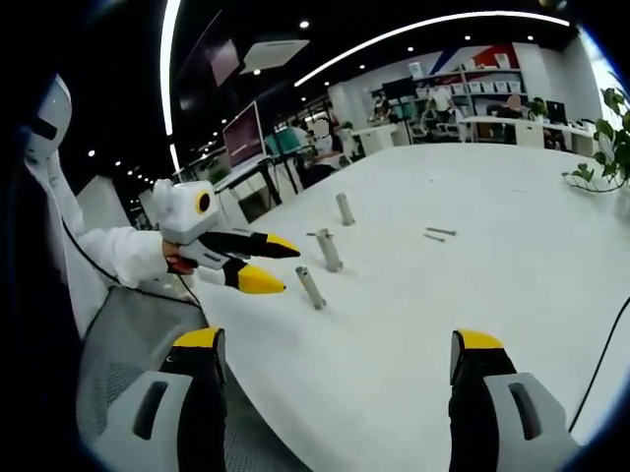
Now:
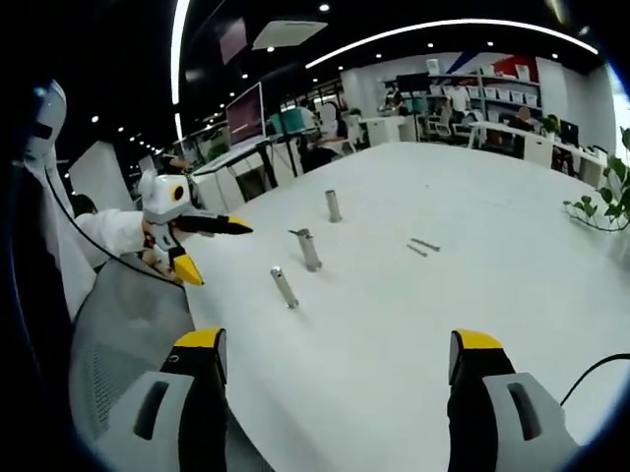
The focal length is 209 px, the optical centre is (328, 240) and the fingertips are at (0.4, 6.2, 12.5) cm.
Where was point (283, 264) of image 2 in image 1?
[306, 264]
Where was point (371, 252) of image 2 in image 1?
[390, 246]
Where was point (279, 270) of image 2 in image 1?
[304, 268]
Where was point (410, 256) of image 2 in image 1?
[428, 244]
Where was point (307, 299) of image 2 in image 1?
[333, 299]
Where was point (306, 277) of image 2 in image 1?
[330, 277]
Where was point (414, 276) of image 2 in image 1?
[434, 264]
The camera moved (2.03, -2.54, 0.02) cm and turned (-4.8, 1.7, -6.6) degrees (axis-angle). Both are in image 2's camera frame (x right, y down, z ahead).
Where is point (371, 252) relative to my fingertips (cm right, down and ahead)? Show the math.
Same point in image 1: (390, 246)
Lens distortion: small
Without the rotation = (390, 246) rotated by (4.8, -1.7, 6.6) degrees = (383, 235)
Shift in y = 235 − 252 = -17 px
Pixels from centre = 235 − 240 = -5 px
Depth = (focal length × move down − pixels from centre × move ahead) ÷ shift = (209 × (-2.54) − (-5) × 0.02) ÷ (-17) = (-530.86 − (-0.1)) ÷ (-17) = -530.76 ÷ (-17) = 31.2 cm
Right of the camera ≈ 6.6 cm
Down from the camera ≈ 1.7 cm
From the fingertips = (right, down, depth) − fingertips = (6.6, 1.7, 31.2) − (0.4, 6.2, 12.5) = (6.2, -4.5, 18.7) cm
Would closing now pinch that exact spot? no
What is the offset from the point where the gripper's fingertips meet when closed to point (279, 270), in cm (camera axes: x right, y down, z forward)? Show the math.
Same point in image 1: (304, 268)
Lens distortion: small
Without the rotation = (304, 268) rotated by (4.8, -1.7, 6.6) degrees = (296, 247)
Shift in y = 247 − 270 = -23 px
Pixels from centre = 247 − 240 = 7 px
Depth = (focal length × move down − pixels from centre × move ahead) ÷ shift = (209 × (-2.54) − 7 × 0.02) ÷ (-23) = (-530.86 − 0.14) ÷ (-23) = -531 ÷ (-23) = 23.1 cm
Right of the camera ≈ -5.6 cm
Down from the camera ≈ 3.4 cm
From the fingertips = (right, down, depth) − fingertips = (-5.6, 3.4, 23.1) − (0.4, 6.2, 12.5) = (-6.0, -2.8, 10.6) cm
Would closing now pinch that exact spot? no
